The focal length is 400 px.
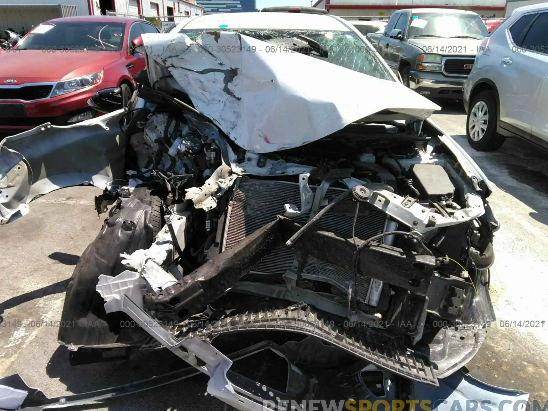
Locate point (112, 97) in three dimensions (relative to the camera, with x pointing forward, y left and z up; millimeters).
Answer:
(3867, 1571, 1051)

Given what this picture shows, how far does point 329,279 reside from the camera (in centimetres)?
209

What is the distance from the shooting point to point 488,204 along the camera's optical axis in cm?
233

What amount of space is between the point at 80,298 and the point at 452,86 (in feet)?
27.0

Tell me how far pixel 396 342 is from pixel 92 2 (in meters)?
25.2

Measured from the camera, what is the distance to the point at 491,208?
2.26 m

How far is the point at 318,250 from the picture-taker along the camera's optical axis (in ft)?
6.37

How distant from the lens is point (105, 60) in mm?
6015

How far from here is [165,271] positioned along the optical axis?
195 centimetres

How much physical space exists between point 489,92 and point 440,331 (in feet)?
16.5

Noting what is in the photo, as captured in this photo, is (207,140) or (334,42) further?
(334,42)

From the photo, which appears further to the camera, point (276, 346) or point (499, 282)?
point (499, 282)

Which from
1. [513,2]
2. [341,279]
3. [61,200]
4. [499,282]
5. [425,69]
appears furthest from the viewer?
[513,2]

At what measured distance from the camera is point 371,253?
1831mm

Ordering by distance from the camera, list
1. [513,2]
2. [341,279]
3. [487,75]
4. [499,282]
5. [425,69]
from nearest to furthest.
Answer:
[341,279] → [499,282] → [487,75] → [425,69] → [513,2]

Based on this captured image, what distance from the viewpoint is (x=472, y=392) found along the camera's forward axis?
6.93 ft

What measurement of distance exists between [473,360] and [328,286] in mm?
1152

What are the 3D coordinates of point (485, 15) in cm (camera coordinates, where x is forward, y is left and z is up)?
(2681, -1409, 1265)

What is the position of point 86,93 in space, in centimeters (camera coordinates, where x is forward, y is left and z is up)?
(550, 260, 154)

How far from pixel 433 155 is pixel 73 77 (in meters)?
4.98

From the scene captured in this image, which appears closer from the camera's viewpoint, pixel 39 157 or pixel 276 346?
pixel 276 346

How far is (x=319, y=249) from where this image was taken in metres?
1.94

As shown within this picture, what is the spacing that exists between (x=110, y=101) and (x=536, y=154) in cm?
611
